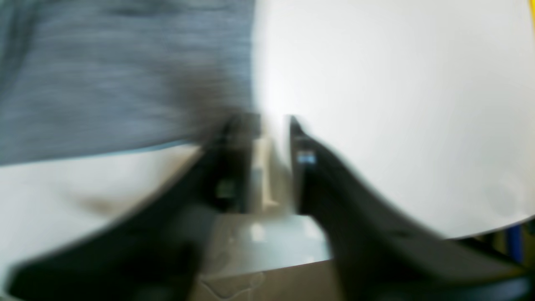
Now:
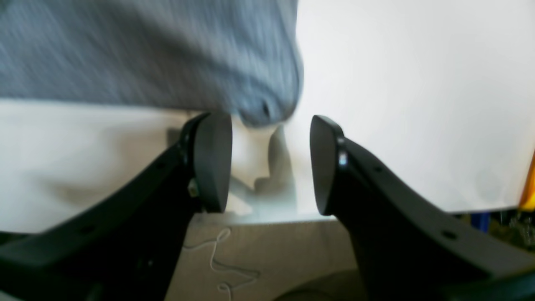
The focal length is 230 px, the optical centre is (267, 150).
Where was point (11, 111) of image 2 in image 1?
[26, 198]
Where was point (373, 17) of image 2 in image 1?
[329, 61]
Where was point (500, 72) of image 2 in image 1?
[481, 81]
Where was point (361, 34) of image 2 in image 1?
[321, 78]
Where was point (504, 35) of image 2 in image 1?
[474, 47]
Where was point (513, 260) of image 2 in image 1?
on the gripper
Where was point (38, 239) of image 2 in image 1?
on the gripper
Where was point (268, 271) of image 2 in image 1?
out of view
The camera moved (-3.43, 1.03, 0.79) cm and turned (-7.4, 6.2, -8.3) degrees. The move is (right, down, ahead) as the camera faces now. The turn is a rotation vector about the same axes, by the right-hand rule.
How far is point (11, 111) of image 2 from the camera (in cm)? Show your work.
Same point in image 1: (26, 198)
Lens distortion: too large to triangulate
Depth ~ 12.1 cm
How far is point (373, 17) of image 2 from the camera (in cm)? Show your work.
Same point in image 1: (329, 61)
Lens distortion: small
Without the rotation = (329, 61) rotated by (7.4, -6.2, 8.3) degrees = (320, 37)
Parallax in x = 320 - 373 = -53 px
Pixels from centre = 320 - 267 = 53 px
Depth = (focal length * move right - pixels from centre * move ahead) / parallax = (230 * (-3.43) - 53 * 0.79) / (-53) = (-788.9 - 41.87) / (-53) = -830.77 / (-53) = 15.7 cm
